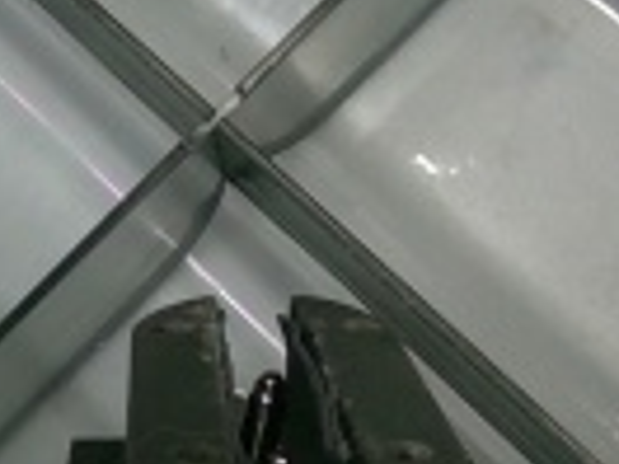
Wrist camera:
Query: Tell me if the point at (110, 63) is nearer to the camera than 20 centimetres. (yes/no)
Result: yes
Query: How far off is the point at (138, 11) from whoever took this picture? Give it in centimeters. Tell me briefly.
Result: Looking through the camera, the point at (138, 11) is about 13.8 centimetres away.
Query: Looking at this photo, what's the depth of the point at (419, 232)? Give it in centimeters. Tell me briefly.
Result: The distance from the camera to the point at (419, 232) is 12.8 centimetres.
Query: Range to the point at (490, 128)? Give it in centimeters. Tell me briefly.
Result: The camera sees the point at (490, 128) at a depth of 13.1 centimetres.
